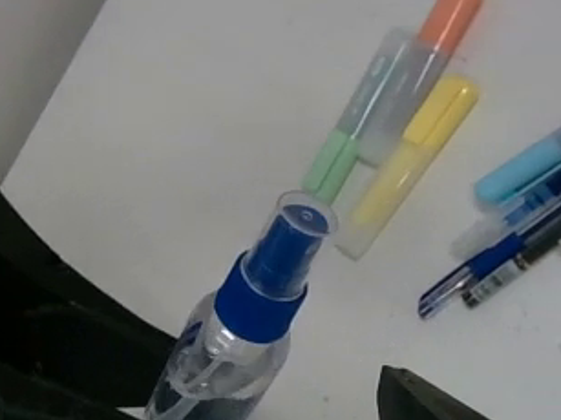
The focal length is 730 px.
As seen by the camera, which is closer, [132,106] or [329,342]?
[329,342]

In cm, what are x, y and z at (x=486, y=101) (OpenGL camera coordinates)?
(11.5, 6.0, -42.7)

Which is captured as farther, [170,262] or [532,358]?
[170,262]

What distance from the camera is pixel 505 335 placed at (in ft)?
1.227

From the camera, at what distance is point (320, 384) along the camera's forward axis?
16.85 inches

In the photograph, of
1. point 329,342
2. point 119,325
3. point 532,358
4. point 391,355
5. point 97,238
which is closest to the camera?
point 119,325

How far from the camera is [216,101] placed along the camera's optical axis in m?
0.568

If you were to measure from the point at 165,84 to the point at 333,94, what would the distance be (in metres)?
0.178

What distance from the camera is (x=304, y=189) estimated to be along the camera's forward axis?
1.586 ft

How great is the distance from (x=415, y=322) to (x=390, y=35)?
0.189 metres

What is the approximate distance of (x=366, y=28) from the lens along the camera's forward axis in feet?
1.639

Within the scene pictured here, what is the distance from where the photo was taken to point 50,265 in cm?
25.2

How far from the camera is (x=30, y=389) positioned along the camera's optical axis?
0.702ft

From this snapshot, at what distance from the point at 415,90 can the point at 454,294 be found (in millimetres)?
126

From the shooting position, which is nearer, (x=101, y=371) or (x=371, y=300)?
(x=101, y=371)

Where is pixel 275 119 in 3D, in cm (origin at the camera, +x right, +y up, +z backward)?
(-0.5, 6.3, -52.4)

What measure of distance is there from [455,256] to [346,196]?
0.285 ft

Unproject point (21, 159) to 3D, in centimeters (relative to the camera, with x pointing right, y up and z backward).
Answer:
(-26.5, 5.1, -72.7)

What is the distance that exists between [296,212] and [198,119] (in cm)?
40.5

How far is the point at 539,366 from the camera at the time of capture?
0.358 m

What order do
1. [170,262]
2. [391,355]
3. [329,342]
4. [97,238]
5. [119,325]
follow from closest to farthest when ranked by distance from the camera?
[119,325] → [391,355] → [329,342] → [170,262] → [97,238]

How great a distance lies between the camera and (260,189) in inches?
20.11

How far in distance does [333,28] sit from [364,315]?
8.16 inches
